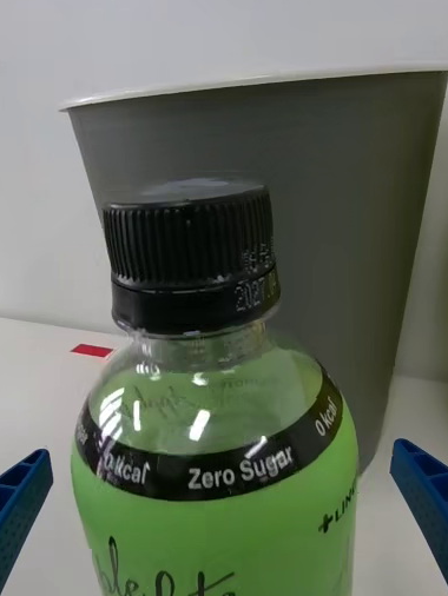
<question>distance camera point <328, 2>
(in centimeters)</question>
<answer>32 centimeters or so.</answer>
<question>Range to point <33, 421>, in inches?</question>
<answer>The depth is 15 inches.</answer>
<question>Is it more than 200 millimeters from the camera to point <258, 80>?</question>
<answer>No.</answer>
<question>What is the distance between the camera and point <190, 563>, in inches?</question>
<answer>Its depth is about 3 inches.</answer>
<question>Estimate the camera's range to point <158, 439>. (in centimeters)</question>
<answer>8 centimeters, roughly.</answer>
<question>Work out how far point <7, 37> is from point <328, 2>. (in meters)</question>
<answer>Approximately 0.29 meters.</answer>
